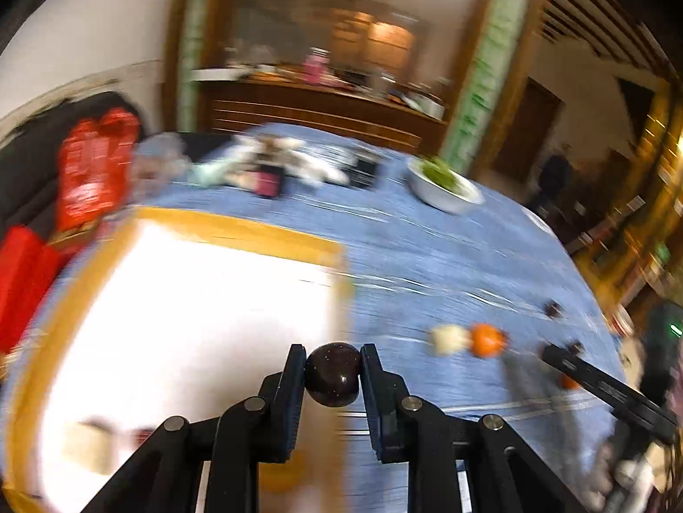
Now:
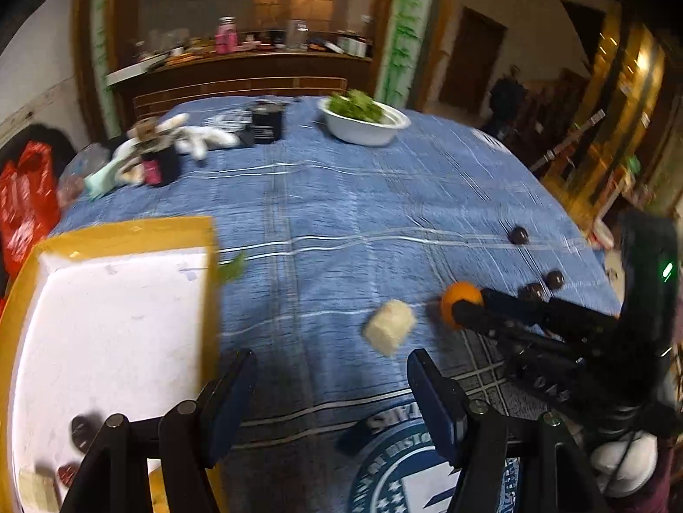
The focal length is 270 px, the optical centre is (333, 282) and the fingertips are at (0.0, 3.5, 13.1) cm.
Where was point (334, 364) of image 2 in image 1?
[422, 379]
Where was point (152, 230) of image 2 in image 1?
[275, 237]
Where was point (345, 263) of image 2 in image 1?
[432, 307]
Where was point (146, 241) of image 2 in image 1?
[267, 245]
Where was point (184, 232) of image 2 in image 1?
[311, 250]
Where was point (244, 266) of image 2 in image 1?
[357, 291]
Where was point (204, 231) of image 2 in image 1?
[330, 253]
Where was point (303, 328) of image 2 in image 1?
[403, 348]
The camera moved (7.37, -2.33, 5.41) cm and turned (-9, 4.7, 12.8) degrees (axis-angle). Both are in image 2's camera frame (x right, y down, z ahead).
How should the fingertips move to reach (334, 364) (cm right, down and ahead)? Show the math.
Match in image 1: (422, 379)
Lens distortion: too large to triangulate
Depth ~ 17.9 cm
Right of the camera ~ 0.1 cm
Down from the camera ~ 5.6 cm
From the fingertips = (right, down, depth) - fingertips = (0.1, 5.6, 17.9) - (0.0, 3.5, 13.1) = (0.1, 2.1, 4.8) cm
Would closing now pinch that exact spot? no
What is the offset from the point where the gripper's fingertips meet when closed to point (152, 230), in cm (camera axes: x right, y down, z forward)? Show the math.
Match in image 1: (275, 237)
Lens distortion: too large to triangulate
Depth ~ 19.3 cm
Right of the camera ~ -15.8 cm
Down from the camera ~ -4.5 cm
From the fingertips = (right, down, depth) - fingertips = (-15.8, -4.5, 19.3) - (0.0, 3.5, 13.1) = (-15.8, -8.0, 6.2) cm
Would closing now pinch that exact spot? no
